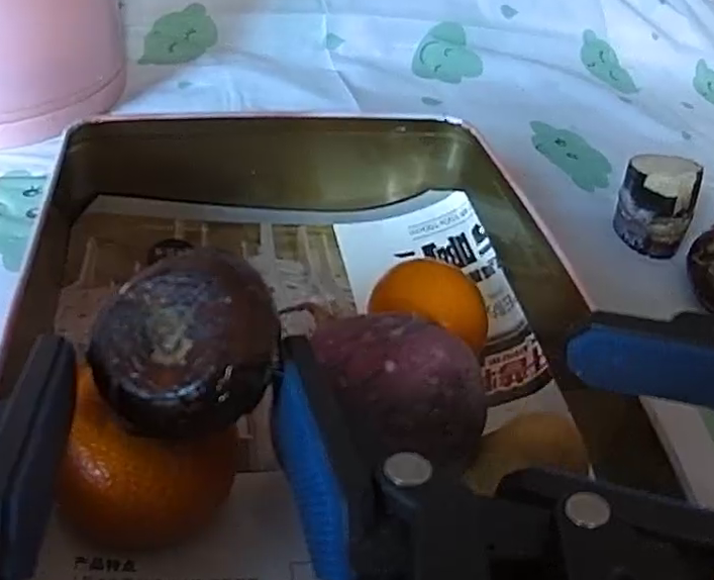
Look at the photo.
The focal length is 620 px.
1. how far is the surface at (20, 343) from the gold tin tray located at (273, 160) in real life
A string stretched from the gold tin tray located at (273, 160) to the surface at (20, 343) would measure 12 cm.
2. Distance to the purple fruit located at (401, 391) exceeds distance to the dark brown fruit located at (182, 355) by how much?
The distance from the camera to the purple fruit located at (401, 391) minus the distance to the dark brown fruit located at (182, 355) comes out to 2 cm.
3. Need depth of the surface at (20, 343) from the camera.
The surface at (20, 343) sits 13 cm from the camera.
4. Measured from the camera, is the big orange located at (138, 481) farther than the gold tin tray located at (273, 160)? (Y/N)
N
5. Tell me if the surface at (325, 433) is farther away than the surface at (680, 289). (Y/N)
N
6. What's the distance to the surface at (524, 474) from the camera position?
Relative to the camera, the surface at (524, 474) sits at a depth of 10 cm.
